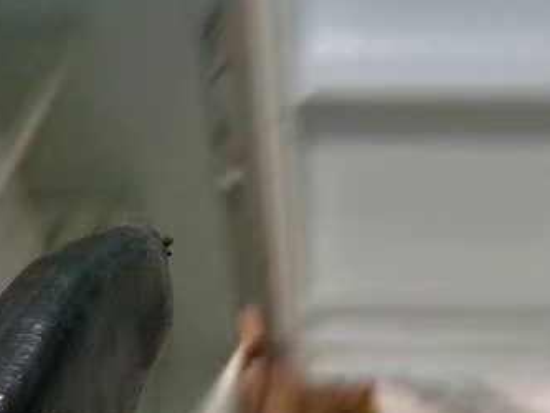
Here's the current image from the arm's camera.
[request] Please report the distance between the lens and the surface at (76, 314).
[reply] approx. 2.8 in
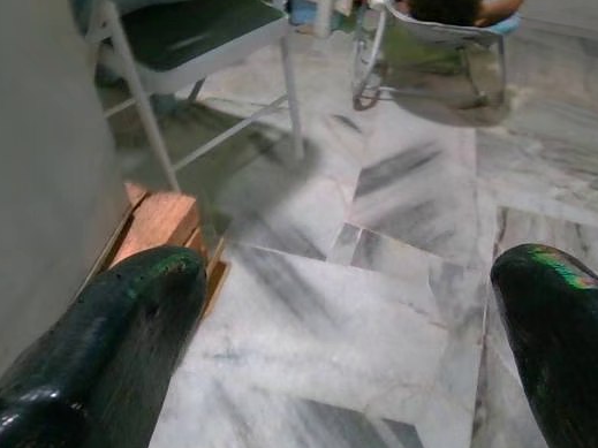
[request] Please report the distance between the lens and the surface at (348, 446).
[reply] approx. 30.8 in
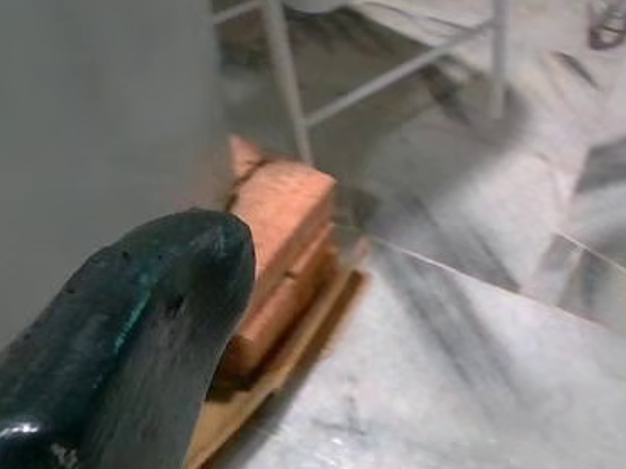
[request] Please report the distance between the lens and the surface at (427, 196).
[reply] approx. 41.4 in
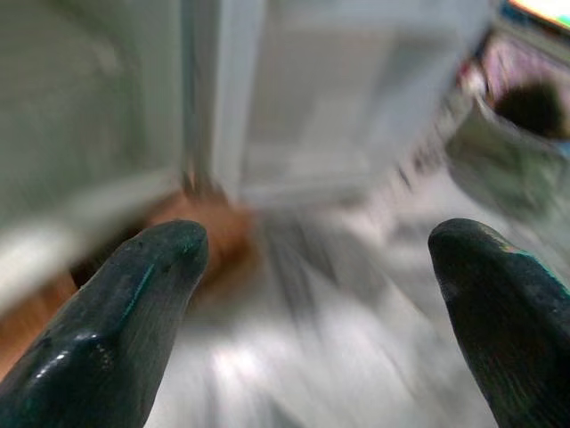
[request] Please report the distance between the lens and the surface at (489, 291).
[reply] approx. 3.0 in
